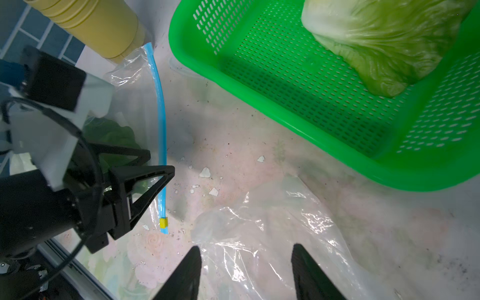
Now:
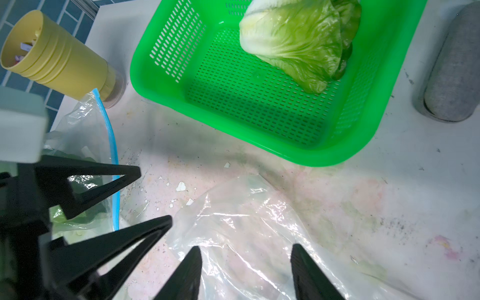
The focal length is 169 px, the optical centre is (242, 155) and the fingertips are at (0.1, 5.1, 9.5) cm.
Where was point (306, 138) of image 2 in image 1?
[361, 146]
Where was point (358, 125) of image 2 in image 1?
[458, 148]
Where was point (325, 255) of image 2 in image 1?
[365, 282]
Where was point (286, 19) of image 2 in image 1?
out of view
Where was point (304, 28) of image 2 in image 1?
[405, 10]
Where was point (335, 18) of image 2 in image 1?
[457, 3]
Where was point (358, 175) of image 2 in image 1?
[418, 200]
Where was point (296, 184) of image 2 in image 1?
[341, 196]
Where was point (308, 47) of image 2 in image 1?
[401, 36]
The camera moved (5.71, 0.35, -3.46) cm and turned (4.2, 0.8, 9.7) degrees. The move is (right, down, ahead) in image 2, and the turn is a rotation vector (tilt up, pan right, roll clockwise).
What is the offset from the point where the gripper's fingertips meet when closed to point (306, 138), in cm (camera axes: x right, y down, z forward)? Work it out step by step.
In image 1: (361, 146)
Lens distortion: small
Without the rotation = (361, 146) rotated by (-4.2, -0.8, -9.7) degrees = (355, 139)
Disparity in x = 355 - 306 = 49 px
Pixels from centre = 355 - 242 = 113 px
Depth = (focal length · move right - pixels from centre · move ahead) / disparity = (169 · 5.71 - 113 · (-3.46)) / 49 = (964.99 - (-390.98)) / 49 = 1355.97 / 49 = 27.7 cm
Right of the camera ≈ 10.5 cm
Down from the camera ≈ -2.6 cm
Offset = (right, down, depth) - fingertips = (10.5, -2.6, 27.7) - (0.1, 5.1, 9.5) = (10.4, -7.7, 18.2) cm
Between the fingers? no
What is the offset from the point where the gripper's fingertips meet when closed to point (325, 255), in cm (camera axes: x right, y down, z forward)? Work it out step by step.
In image 1: (365, 282)
Lens distortion: small
Without the rotation = (365, 282) rotated by (-4.2, -0.8, -9.7) degrees = (390, 277)
Disparity in x = 390 - 325 = 65 px
Pixels from centre = 390 - 242 = 148 px
Depth = (focal length · move right - pixels from centre · move ahead) / disparity = (169 · 5.71 - 148 · (-3.46)) / 65 = (964.99 - (-512.08)) / 65 = 1477.07 / 65 = 22.7 cm
Right of the camera ≈ 11.3 cm
Down from the camera ≈ 12.4 cm
Offset = (right, down, depth) - fingertips = (11.3, 12.4, 22.7) - (0.1, 5.1, 9.5) = (11.2, 7.3, 13.2) cm
Between the fingers? no
